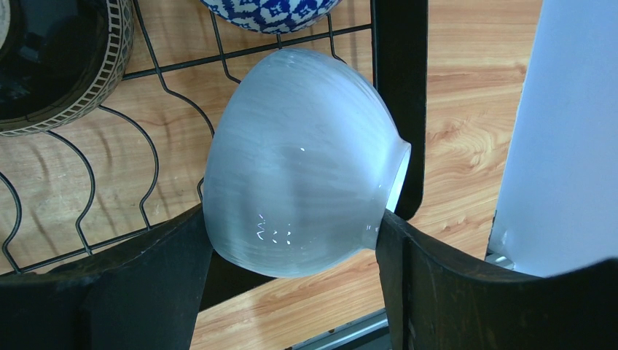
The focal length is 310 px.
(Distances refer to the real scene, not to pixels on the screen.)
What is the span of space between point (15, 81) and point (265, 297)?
0.794 feet

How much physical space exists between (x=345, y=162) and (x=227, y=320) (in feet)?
0.744

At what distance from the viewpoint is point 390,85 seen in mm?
217

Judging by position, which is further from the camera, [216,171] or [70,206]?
[70,206]

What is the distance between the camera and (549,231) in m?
0.404

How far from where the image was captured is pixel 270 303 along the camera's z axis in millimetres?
293

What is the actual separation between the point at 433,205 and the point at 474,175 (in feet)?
0.202

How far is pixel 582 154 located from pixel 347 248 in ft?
1.231

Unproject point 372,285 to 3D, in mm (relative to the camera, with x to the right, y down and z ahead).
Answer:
(74, 124, 344)

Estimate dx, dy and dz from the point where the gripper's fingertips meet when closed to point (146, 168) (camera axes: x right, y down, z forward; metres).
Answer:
(-0.099, -0.021, 0.057)

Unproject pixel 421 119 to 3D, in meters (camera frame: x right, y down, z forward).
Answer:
(0.073, -0.034, 0.197)

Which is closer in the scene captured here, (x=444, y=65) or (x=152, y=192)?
(x=152, y=192)

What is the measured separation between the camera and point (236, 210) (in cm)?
12.2

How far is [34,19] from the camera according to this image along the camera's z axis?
10.1 centimetres

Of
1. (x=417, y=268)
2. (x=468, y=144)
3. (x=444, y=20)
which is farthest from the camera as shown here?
(x=468, y=144)

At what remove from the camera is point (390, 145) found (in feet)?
0.421

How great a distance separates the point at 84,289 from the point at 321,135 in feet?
0.273

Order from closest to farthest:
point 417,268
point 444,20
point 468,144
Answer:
1. point 417,268
2. point 444,20
3. point 468,144

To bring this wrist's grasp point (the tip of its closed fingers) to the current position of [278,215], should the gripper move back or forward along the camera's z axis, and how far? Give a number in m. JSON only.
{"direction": "back", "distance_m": 0.029}

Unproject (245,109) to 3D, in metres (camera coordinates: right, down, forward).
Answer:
(-0.023, -0.024, 0.120)

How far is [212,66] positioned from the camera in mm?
200

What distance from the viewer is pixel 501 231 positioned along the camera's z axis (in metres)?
0.463

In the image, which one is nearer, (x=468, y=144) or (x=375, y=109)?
(x=375, y=109)

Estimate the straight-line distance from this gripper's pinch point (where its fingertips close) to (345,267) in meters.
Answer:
0.189

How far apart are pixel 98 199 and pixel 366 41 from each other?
21.8cm

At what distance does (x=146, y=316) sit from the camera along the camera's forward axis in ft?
0.280

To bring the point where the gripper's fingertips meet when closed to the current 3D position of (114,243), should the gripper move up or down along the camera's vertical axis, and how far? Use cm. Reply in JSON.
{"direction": "down", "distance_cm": 3.1}
